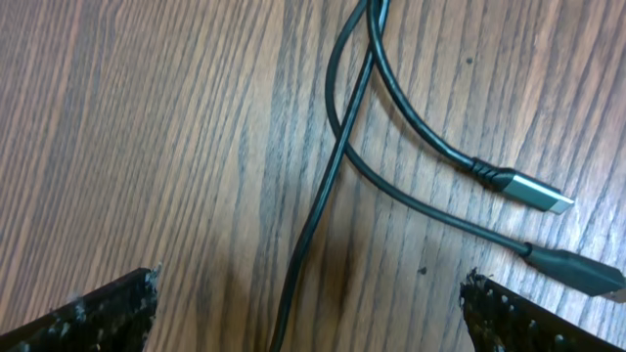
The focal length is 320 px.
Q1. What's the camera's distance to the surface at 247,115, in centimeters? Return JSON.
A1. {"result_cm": 15.1}

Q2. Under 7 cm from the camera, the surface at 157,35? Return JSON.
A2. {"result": false}

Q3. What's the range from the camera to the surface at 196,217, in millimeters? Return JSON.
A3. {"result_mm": 151}

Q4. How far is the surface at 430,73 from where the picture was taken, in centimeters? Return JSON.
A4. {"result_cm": 14.3}

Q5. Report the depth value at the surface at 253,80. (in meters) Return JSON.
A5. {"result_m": 0.152}

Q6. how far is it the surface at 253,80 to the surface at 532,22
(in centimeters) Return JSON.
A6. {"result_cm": 12.9}

